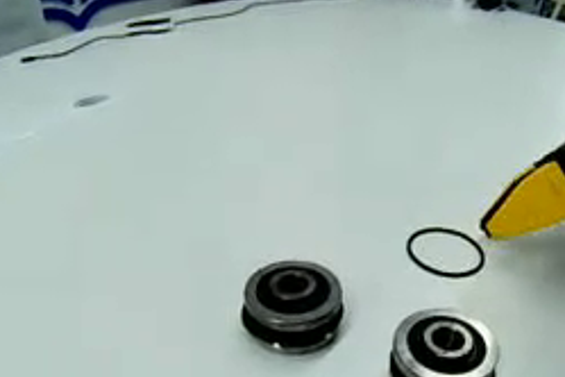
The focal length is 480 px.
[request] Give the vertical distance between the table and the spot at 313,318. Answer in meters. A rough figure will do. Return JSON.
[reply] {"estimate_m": 0.02}
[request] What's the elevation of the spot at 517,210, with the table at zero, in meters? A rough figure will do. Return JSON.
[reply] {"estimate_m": 0.04}
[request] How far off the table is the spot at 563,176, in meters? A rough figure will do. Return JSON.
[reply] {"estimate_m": 0.06}
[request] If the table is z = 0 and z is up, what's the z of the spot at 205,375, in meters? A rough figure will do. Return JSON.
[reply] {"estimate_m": 0.00}
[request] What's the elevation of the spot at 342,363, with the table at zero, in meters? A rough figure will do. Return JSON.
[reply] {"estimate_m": 0.00}
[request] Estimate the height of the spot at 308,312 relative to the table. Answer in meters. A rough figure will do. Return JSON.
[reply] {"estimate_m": 0.02}
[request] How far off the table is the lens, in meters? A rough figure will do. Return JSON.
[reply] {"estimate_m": 0.15}
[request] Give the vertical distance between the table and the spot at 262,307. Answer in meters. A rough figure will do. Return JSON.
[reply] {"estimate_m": 0.02}
